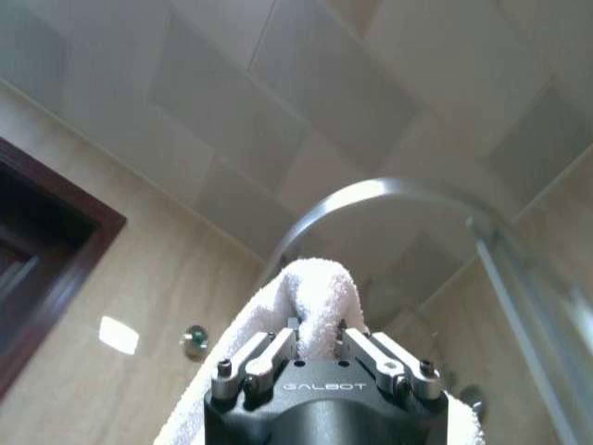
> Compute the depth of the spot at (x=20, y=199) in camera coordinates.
116.1 cm
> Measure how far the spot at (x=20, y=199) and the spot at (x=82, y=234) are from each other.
23.2 cm
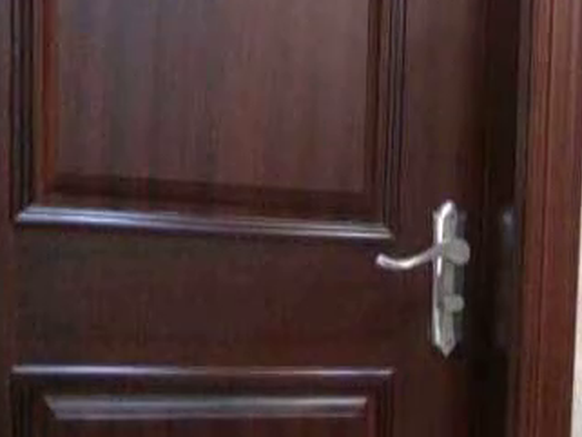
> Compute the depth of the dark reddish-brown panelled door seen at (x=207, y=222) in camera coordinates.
74.2 cm
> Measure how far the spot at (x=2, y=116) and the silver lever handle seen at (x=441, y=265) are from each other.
52.5 cm
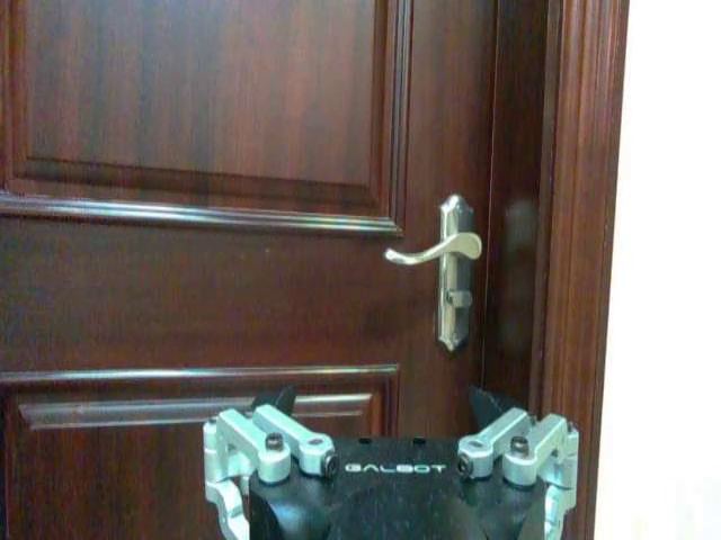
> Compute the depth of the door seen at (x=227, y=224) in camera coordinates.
41.8 cm
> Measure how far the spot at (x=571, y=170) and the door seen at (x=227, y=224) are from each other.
37.6 cm
